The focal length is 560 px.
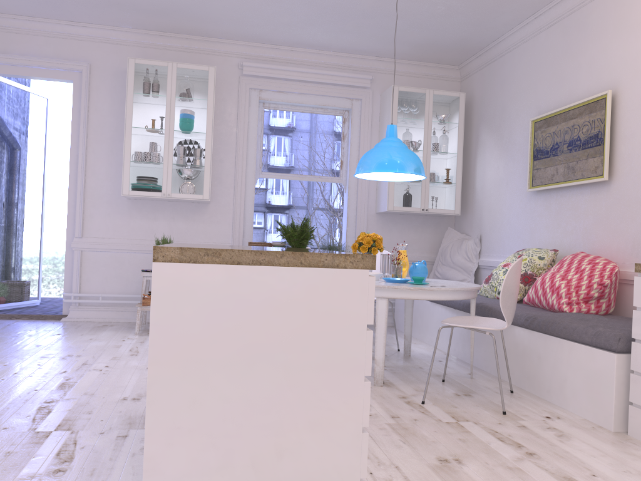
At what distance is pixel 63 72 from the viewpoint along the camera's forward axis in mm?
5528

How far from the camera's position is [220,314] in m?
1.59

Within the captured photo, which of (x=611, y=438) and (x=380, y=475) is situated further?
(x=611, y=438)

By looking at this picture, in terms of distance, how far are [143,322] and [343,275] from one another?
4.24 meters

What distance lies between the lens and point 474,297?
367 centimetres

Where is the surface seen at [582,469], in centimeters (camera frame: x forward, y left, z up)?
(226, -107, -93)

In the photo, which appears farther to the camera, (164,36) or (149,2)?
(164,36)

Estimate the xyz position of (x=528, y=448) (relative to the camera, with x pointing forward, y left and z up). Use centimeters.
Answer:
(247, -93, -93)

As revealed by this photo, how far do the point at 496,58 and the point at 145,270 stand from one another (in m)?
4.00

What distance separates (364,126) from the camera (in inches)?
240

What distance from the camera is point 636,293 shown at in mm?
2702

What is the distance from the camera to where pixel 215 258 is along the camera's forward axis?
1.59 m

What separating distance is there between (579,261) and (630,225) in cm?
40

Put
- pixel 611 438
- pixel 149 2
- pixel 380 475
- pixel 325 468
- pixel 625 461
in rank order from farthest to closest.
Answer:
1. pixel 149 2
2. pixel 611 438
3. pixel 625 461
4. pixel 380 475
5. pixel 325 468

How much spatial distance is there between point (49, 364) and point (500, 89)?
4.60 meters

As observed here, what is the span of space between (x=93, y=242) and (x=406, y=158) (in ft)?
10.8

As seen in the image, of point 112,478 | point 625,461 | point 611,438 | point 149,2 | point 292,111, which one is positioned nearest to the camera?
point 112,478

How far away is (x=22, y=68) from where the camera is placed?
5454 millimetres

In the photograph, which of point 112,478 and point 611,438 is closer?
point 112,478

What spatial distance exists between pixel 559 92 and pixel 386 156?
1.62 m

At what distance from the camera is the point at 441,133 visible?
19.2 feet

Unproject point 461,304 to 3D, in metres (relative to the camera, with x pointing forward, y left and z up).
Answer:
(4.33, -1.10, -0.50)

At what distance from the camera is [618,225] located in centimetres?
381
